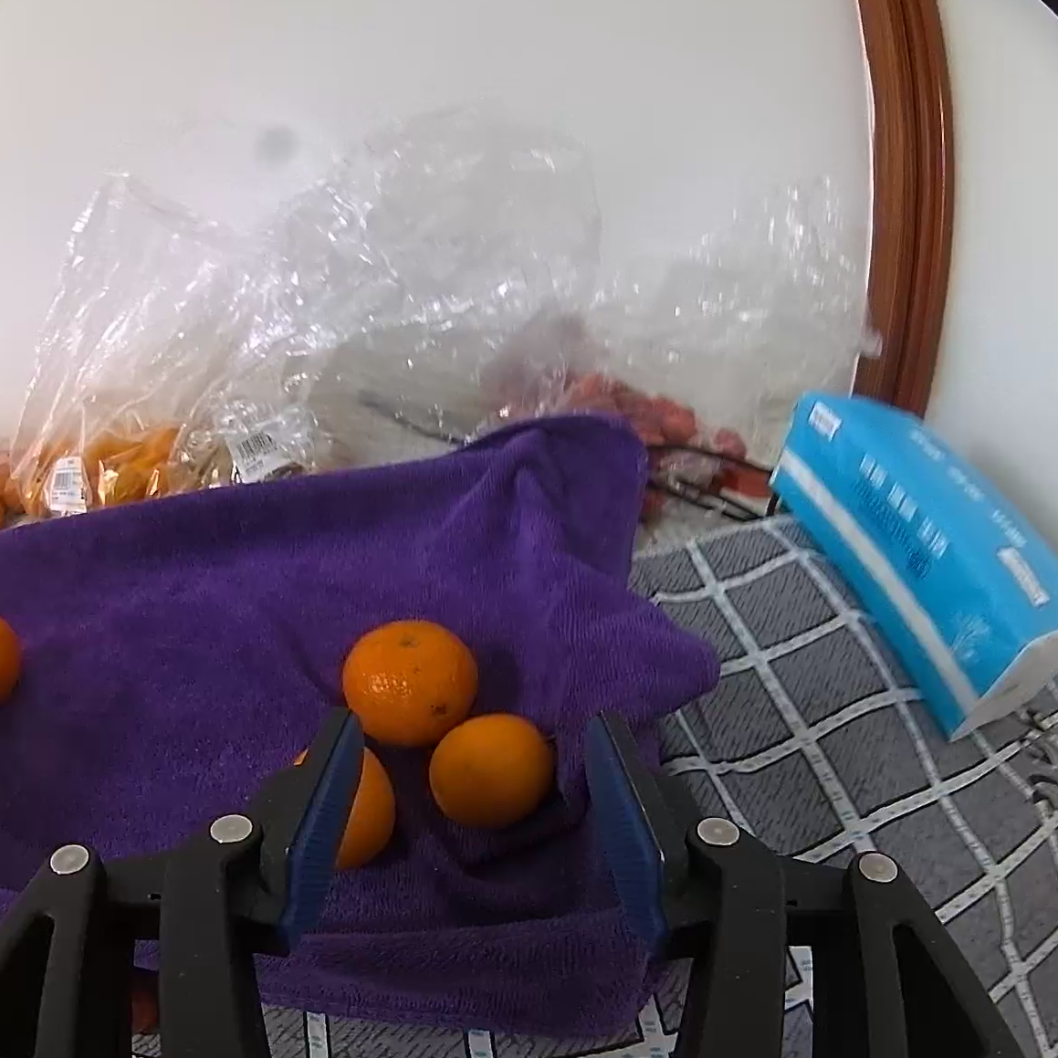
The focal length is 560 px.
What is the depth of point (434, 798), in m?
0.152
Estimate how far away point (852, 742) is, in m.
0.146
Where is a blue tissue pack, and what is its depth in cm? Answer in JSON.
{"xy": [953, 602], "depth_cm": 14.1}
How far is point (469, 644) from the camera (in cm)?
20.5
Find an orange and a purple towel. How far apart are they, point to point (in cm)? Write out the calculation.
Orange: at (410, 681), depth ~ 15.9 cm
Purple towel: at (187, 635), depth ~ 21.6 cm
Offset in the image plane ~ 10.3 cm
Depth offset = 21.6 - 15.9 = 5.7 cm
Straight-line distance = sqrt(offset in the image plane**2 + depth offset**2) = sqrt(10.3**2 + 5.7**2) = 11.8 cm
